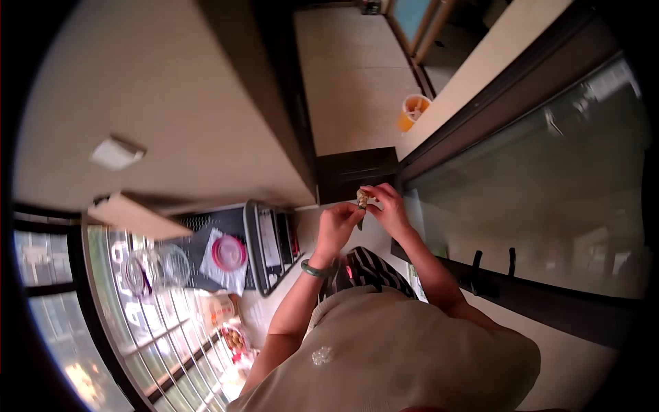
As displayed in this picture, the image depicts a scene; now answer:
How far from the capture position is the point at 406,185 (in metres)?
1.495

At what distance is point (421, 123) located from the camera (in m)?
1.080

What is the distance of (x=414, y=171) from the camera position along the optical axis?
47.22 inches

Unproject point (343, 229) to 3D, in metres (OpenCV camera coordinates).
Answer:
(0.014, 0.058, 0.393)

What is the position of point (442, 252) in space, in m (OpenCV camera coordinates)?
(0.713, 0.363, 1.258)

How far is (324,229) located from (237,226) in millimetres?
434

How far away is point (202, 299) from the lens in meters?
1.023

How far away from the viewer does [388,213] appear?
44.5 cm

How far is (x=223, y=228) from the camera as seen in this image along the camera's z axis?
68.2 cm

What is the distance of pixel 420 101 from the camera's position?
1.306 meters

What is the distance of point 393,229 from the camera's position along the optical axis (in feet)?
1.449

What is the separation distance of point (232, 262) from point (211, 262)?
0.339 ft

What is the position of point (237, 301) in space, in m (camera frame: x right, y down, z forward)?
(-0.752, 0.787, 1.347)

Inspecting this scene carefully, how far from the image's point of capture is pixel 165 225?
65.6cm
